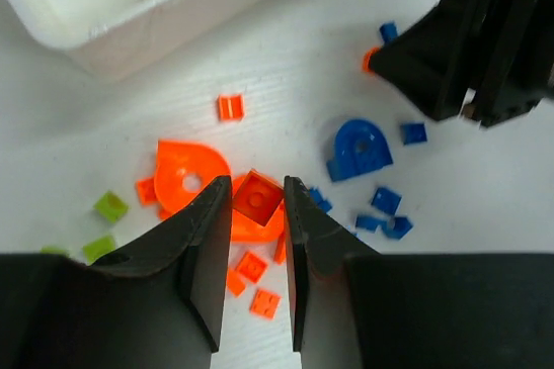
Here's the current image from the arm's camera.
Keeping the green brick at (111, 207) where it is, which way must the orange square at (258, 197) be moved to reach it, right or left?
left
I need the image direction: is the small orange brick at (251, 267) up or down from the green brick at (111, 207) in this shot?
down
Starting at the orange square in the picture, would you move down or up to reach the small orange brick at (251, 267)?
down
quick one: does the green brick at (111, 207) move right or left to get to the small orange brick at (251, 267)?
right
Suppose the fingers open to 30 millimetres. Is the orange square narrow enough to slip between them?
Yes.
